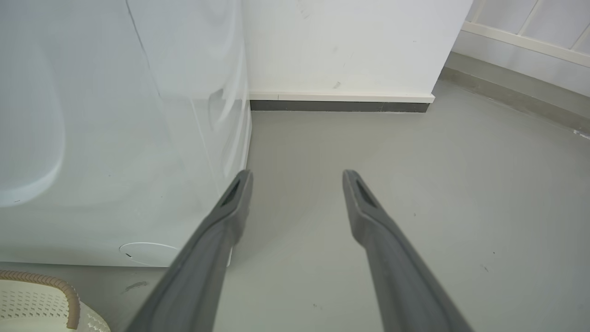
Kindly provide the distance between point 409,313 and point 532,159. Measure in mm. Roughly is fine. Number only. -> 1037
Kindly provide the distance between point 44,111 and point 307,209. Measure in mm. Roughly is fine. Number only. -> 484
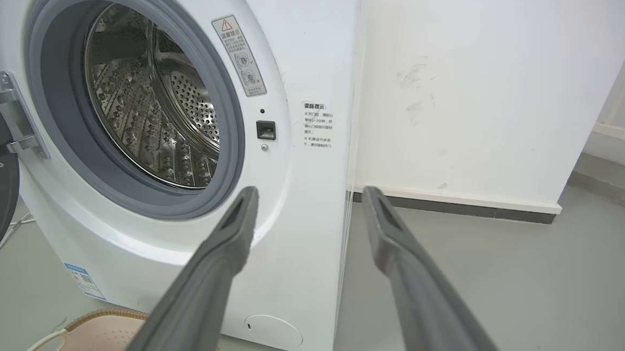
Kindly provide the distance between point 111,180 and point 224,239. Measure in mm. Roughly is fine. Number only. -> 467
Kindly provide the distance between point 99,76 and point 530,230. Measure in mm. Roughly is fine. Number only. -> 1271
